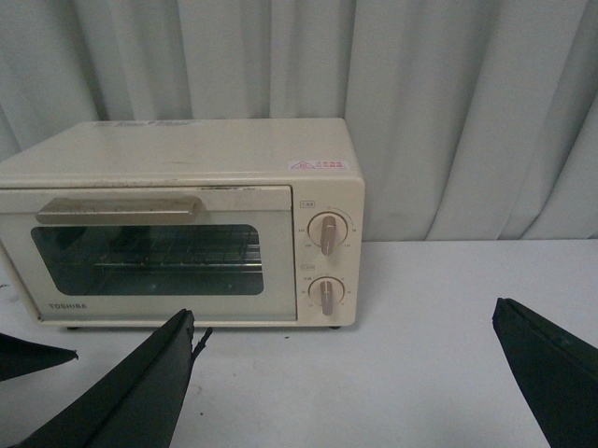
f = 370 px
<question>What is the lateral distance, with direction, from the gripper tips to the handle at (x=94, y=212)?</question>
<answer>left by 17.8 centimeters</answer>
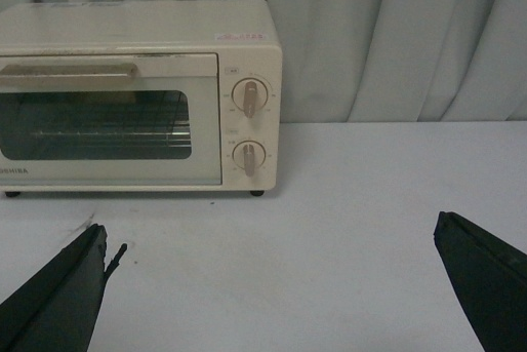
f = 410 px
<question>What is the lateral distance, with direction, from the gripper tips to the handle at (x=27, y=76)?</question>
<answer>left by 19.6 centimeters</answer>
